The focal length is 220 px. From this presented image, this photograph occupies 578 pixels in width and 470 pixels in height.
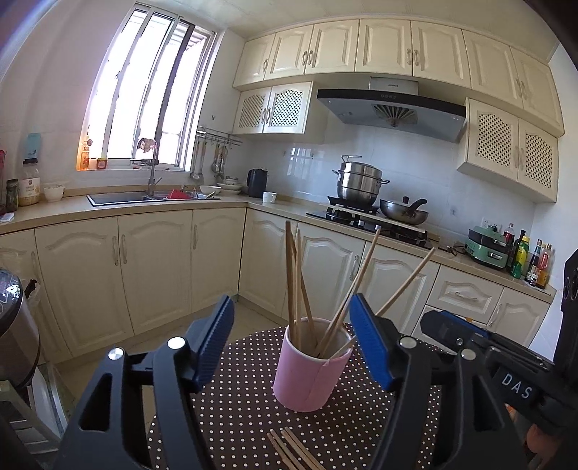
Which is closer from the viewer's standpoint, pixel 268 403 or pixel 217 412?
pixel 217 412

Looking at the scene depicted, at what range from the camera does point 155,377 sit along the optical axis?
0.05 m

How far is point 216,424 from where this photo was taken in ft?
0.61

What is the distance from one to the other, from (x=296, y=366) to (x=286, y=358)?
0.02 m

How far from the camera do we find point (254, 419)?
20.7cm

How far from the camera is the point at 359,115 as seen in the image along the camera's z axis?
1.34 metres

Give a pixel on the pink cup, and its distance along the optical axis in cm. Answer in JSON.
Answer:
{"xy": [311, 365], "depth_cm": 20.2}

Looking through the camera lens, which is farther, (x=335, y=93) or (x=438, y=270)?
(x=335, y=93)

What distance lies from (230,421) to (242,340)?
6.53 inches

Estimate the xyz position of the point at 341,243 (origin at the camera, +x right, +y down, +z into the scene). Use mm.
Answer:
(270, 6, 1158)

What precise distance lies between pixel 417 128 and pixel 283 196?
4.258 feet

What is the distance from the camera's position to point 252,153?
211.4 cm

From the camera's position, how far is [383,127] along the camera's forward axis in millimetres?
1439

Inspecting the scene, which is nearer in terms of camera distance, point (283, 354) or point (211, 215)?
point (283, 354)

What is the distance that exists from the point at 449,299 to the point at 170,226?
4.782ft

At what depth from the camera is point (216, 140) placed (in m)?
1.73

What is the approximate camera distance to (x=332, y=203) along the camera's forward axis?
1.33m

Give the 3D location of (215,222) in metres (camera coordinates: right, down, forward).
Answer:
(-0.446, -0.118, 1.273)
